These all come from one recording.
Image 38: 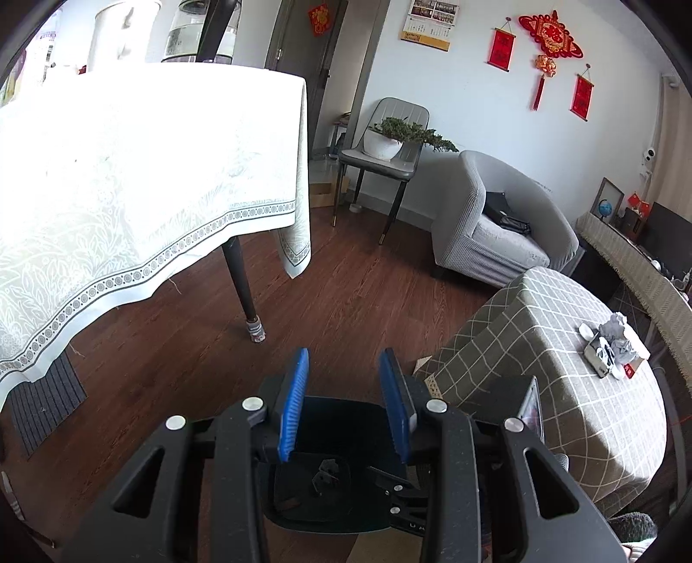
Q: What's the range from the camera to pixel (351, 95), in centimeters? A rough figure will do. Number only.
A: 221
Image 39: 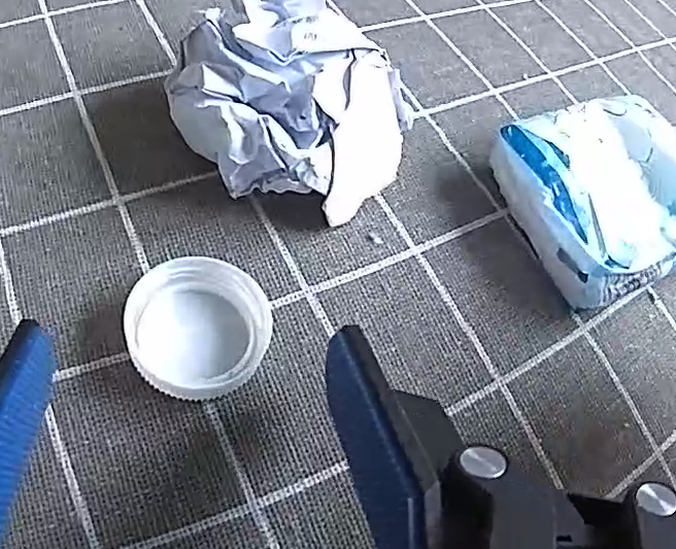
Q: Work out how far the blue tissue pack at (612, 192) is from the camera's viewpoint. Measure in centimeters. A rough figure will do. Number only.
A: 17
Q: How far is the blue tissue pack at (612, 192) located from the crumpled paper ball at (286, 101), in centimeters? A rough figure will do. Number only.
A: 10
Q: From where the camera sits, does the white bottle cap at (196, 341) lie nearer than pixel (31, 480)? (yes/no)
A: no
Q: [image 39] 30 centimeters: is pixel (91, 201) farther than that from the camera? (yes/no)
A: no
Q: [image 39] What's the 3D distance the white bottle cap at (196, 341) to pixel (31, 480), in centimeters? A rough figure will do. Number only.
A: 5
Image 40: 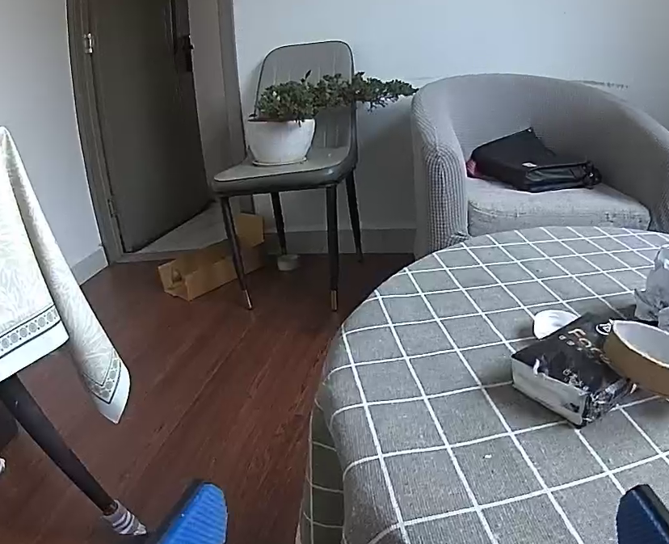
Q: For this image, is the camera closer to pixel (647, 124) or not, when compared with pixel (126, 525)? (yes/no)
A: no
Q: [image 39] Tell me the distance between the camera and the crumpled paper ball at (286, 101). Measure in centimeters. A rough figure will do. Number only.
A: 14
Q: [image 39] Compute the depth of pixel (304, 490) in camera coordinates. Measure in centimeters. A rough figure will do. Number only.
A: 13
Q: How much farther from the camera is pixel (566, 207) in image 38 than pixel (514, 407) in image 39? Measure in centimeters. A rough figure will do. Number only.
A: 114
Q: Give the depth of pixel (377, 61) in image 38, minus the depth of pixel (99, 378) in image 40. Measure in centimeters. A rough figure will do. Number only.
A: 65
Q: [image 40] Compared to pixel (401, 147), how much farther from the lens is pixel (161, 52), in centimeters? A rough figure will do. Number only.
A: 78
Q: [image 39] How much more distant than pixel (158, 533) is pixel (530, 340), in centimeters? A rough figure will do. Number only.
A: 4
